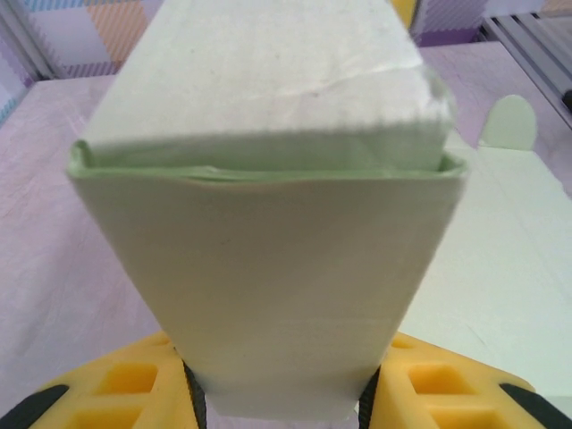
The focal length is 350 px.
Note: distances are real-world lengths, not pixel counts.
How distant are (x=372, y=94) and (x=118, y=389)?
2.71 inches

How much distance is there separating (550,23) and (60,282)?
0.717 metres

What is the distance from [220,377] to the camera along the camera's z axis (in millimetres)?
74

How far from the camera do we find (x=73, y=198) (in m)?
0.381

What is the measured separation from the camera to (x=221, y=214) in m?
0.040

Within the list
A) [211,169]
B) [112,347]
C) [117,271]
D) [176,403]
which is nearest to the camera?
[211,169]

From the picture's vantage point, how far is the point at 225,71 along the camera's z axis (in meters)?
0.044

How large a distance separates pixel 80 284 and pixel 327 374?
0.307 metres

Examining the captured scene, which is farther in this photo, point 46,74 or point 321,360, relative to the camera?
point 46,74

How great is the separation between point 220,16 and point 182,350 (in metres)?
0.059

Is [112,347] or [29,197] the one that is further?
[29,197]

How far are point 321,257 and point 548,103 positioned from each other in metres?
0.496

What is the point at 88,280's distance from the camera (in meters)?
0.314

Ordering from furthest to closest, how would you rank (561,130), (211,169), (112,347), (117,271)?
1. (561,130)
2. (117,271)
3. (112,347)
4. (211,169)

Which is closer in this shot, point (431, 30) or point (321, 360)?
point (321, 360)

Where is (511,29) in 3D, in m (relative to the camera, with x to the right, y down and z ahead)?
(0.344, -0.278, 0.518)

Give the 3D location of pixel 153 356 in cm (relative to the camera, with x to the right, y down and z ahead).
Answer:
(-2.6, 2.9, 7.1)

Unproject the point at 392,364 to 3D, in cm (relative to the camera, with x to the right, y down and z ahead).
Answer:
(2.1, 2.8, 6.7)

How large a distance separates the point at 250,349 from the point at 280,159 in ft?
0.133

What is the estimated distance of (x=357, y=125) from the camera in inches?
1.42

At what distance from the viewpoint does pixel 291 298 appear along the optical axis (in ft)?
0.169

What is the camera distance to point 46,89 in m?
0.536

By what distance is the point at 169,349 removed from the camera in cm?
7.4
